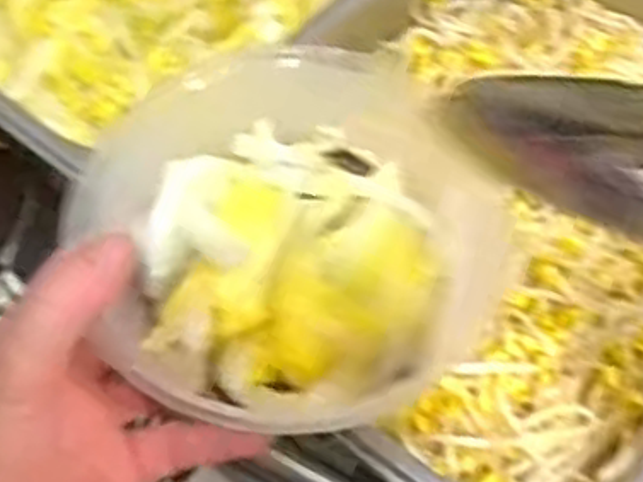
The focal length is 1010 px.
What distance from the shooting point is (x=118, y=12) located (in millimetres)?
603

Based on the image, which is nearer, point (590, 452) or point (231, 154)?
point (231, 154)

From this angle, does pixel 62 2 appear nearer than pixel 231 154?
No

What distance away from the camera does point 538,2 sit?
58.5 centimetres

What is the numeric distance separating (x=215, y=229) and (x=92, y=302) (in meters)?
0.06

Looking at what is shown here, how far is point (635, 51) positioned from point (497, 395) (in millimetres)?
220

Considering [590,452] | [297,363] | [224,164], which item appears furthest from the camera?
[590,452]

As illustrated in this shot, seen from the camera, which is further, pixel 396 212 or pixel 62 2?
pixel 62 2

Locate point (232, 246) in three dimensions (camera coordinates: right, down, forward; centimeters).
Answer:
(-3.1, 0.2, 35.3)

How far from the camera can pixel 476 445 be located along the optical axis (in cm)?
44.8

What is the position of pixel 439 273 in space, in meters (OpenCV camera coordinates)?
(0.041, 0.011, 0.356)

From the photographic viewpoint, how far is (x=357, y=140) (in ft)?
1.28

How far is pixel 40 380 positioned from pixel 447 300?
139mm

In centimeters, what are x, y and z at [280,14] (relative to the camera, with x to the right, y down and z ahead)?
(-2.3, -12.7, 55.9)

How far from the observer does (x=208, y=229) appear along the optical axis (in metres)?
0.35

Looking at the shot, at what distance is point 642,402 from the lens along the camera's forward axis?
0.45 metres

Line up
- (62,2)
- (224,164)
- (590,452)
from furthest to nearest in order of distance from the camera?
(62,2), (590,452), (224,164)

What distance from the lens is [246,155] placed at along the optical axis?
38.4 centimetres

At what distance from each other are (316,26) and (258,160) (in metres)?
0.19

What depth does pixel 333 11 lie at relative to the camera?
1.819 feet

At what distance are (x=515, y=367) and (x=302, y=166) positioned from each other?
0.16m

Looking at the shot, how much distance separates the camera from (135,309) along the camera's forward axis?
35.9 centimetres
